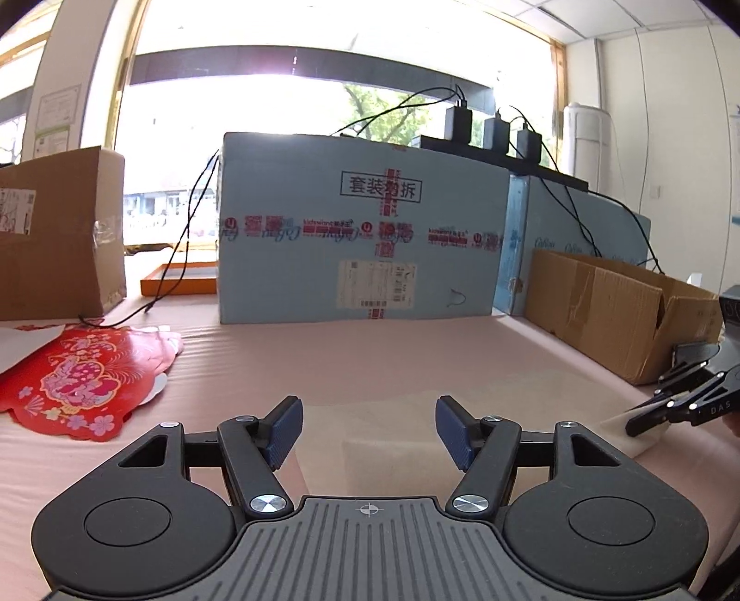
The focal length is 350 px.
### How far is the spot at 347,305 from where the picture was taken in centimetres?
53.4

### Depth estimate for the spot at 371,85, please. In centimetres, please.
232.6

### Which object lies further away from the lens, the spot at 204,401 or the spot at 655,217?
spot at 655,217

